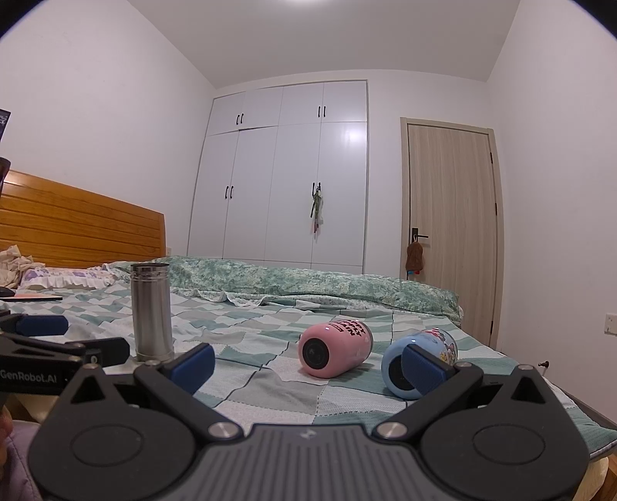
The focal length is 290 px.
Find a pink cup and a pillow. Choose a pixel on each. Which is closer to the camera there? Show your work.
Pink cup: pixel (331, 348), depth: about 38.6 cm
Pillow: pixel (78, 277), depth: about 103.4 cm
Comparison: 38.6 < 103.4
Closer to the camera: pink cup
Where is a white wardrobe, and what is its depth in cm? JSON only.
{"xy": [275, 143], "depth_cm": 255.5}
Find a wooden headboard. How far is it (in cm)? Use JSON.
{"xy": [67, 227], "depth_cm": 127.7}
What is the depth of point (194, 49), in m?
2.059
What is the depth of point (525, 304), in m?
1.710
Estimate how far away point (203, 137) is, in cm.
275.1
